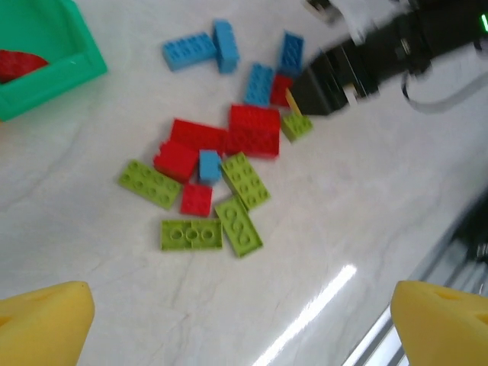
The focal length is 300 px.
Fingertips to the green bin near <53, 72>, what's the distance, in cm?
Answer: 33 centimeters
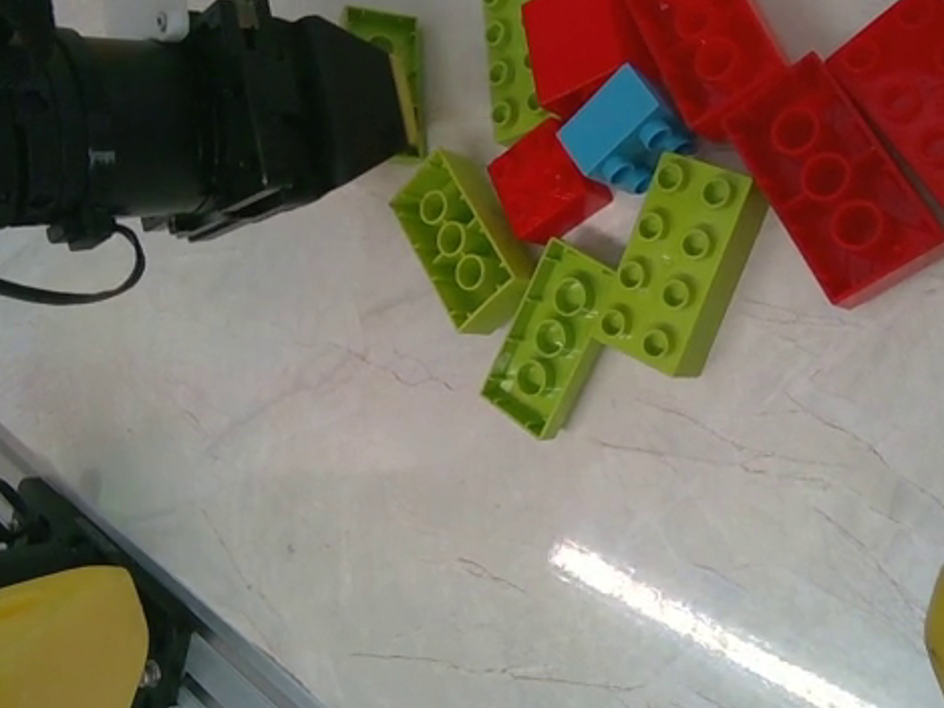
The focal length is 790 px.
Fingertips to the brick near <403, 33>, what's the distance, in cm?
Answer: 29 centimeters
